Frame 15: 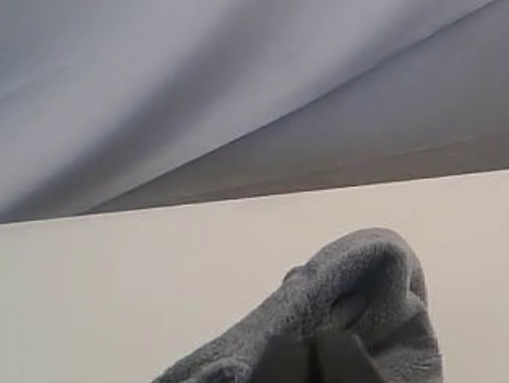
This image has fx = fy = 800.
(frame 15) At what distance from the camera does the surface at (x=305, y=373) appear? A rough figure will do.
4 in
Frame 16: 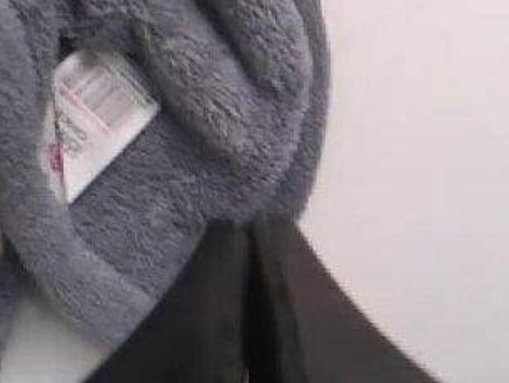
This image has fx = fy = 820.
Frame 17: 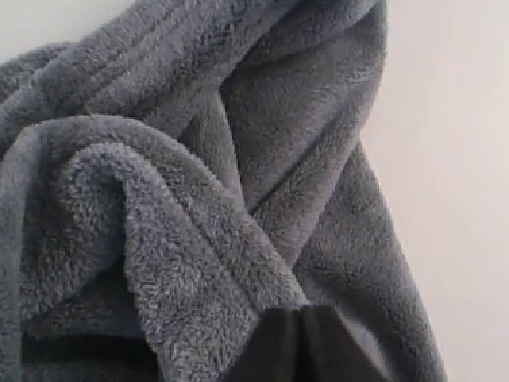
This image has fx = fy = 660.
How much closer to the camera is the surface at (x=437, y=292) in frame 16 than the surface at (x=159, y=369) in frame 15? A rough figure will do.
8 in
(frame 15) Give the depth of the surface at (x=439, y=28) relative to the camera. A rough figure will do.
42 in
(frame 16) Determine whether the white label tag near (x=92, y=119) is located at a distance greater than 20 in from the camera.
No
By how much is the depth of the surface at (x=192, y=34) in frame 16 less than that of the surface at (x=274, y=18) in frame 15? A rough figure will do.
33 in
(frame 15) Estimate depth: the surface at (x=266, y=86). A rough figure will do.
43 in
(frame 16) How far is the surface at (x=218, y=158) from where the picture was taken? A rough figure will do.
9 in
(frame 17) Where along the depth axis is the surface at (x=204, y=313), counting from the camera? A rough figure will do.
9 in
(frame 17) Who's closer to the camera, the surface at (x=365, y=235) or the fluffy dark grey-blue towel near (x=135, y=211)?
The fluffy dark grey-blue towel near (x=135, y=211)
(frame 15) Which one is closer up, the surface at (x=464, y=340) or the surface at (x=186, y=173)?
The surface at (x=464, y=340)
